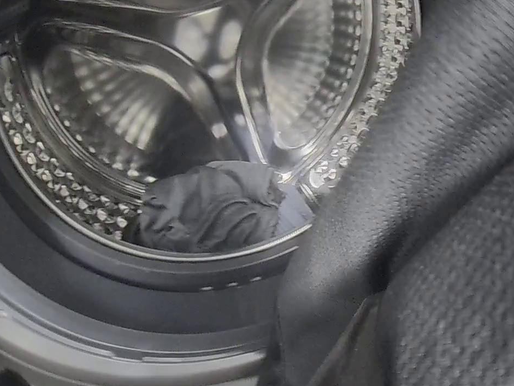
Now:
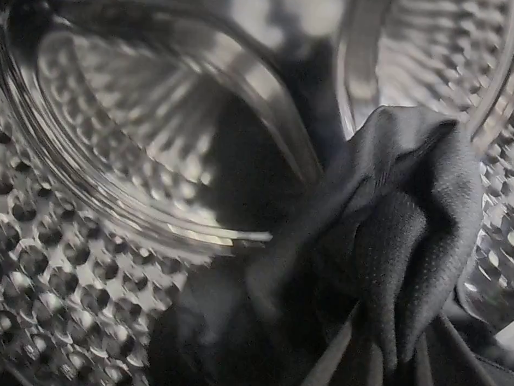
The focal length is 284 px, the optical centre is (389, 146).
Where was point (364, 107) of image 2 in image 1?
[256, 103]
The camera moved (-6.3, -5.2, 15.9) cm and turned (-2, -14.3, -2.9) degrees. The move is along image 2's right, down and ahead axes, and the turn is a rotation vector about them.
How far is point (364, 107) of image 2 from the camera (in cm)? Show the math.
Same point in image 1: (256, 103)
Lens distortion: too large to triangulate
Depth: about 24.0 cm
